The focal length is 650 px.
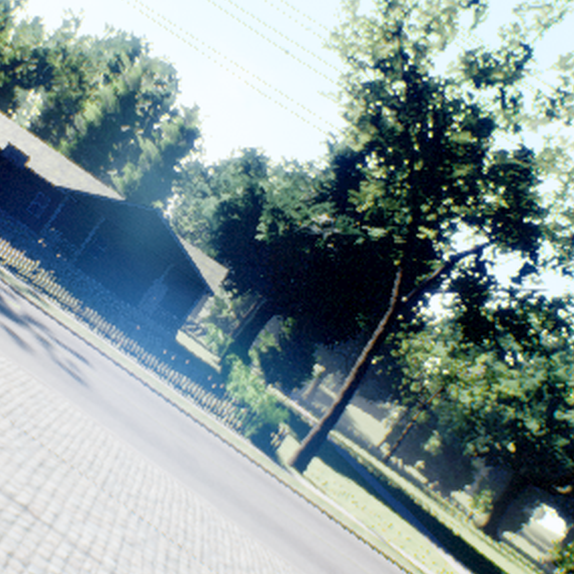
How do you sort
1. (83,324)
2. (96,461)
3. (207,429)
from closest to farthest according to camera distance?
1. (96,461)
2. (207,429)
3. (83,324)

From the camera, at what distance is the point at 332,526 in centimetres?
2287

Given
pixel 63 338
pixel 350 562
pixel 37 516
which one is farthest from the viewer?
pixel 63 338

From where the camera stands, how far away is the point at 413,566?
25921mm

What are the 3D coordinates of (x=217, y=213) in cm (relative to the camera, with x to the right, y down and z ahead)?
(-634, -642, 5628)

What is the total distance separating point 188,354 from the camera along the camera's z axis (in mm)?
46908

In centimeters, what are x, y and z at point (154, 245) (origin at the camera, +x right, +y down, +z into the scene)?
(-800, -244, 3773)

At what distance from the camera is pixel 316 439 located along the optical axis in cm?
2942

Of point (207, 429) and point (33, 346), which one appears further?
point (207, 429)

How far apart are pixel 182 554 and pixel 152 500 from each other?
5.08 feet

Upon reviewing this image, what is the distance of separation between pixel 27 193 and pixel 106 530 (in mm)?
36546

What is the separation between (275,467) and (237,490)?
7.60 meters

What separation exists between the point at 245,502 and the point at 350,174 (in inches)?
1586

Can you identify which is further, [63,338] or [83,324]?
[83,324]

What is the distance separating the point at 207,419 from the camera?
24859 millimetres

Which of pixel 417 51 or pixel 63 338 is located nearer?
pixel 63 338

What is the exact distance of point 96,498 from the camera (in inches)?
408

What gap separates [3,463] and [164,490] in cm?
466

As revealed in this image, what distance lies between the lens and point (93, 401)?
15.9m

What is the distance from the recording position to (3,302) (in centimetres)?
1935

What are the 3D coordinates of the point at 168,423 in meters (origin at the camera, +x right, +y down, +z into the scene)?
(-3.74, 4.23, 19.81)

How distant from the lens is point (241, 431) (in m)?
27.2

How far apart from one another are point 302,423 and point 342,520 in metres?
34.3
